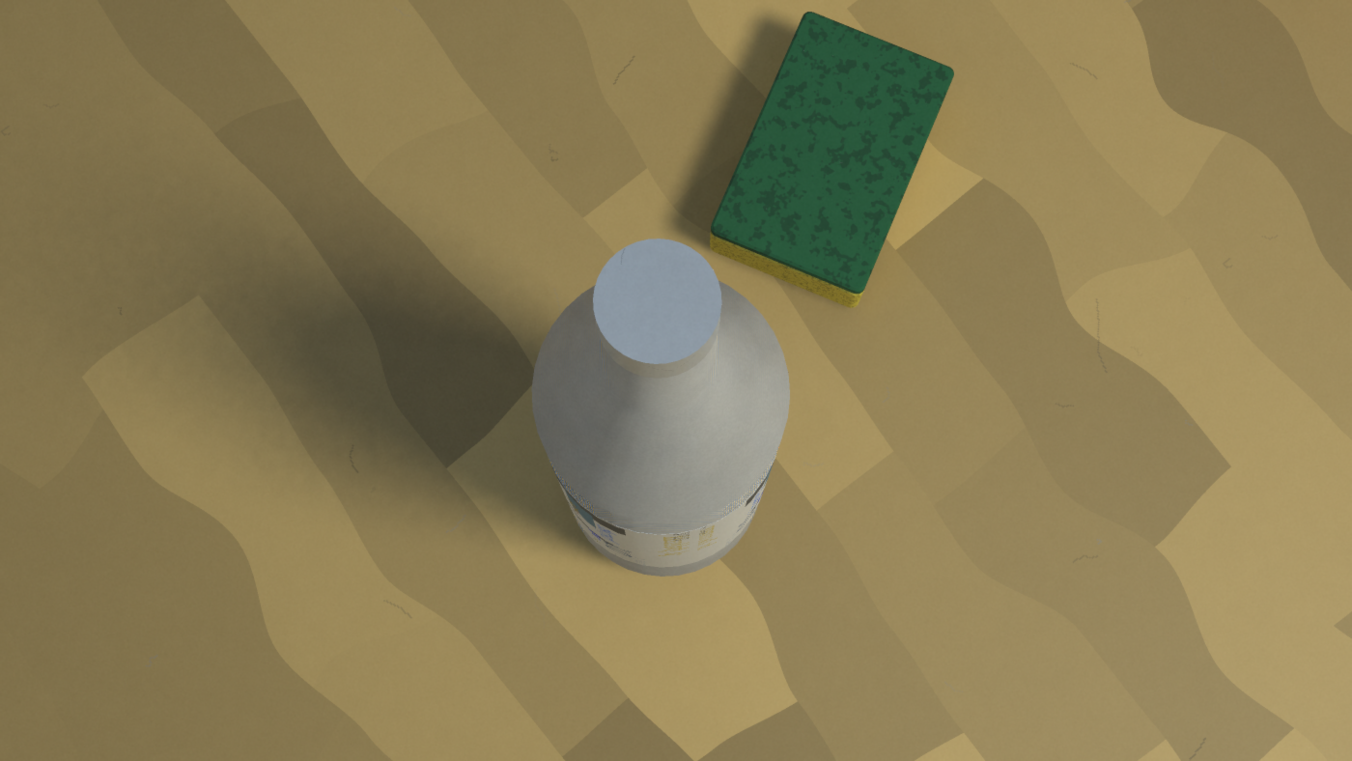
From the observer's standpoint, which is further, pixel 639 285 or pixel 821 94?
pixel 821 94

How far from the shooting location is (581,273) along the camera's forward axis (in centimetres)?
74.1

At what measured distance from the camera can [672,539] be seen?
23.07 inches

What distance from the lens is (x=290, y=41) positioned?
76.0 cm

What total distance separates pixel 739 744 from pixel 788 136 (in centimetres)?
23.6

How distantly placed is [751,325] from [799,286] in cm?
21.0

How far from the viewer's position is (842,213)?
0.714 m

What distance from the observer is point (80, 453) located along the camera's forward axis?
727 mm

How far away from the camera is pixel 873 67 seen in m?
0.726

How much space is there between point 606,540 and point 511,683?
0.104 metres

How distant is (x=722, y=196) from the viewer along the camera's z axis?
0.747 metres

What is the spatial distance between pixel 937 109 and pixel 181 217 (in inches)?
12.04

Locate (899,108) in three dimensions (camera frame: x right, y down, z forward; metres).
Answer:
(0.088, -0.106, 0.723)

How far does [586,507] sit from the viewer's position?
1.865 feet

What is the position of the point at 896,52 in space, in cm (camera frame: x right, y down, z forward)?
(8.7, -12.9, 72.7)

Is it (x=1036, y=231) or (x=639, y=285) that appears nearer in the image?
(x=639, y=285)

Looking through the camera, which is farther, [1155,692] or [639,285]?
[1155,692]
